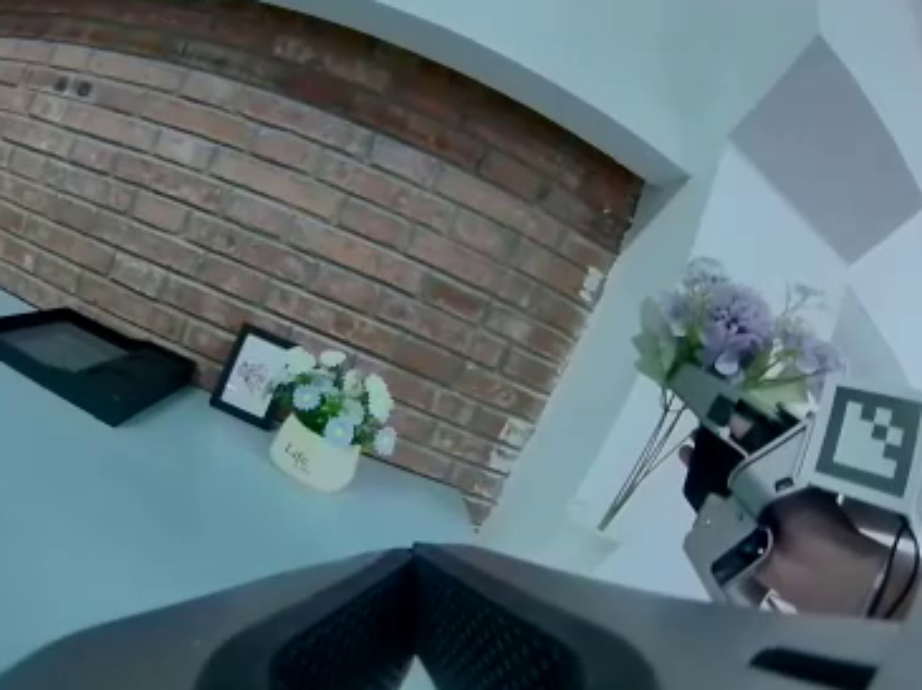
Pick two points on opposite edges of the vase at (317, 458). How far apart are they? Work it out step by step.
Physical span ≈ 12.2 cm
Edges: (275, 438), (352, 476)
Span in the image = √((352 − 275)² + (476 − 438)²) = 86 px
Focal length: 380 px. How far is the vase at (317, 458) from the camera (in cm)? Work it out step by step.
Depth = focal length × physical span ÷ span in the image = 380 × 12.2 ÷ 86 = 53.9 cm
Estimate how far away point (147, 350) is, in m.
0.604
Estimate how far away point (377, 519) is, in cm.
51.0
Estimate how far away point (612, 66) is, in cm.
45.5
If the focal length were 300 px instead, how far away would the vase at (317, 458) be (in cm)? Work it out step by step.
Depth = focal length × physical span ÷ span in the image = 300 × 12.2 ÷ 86 = 42.6 cm
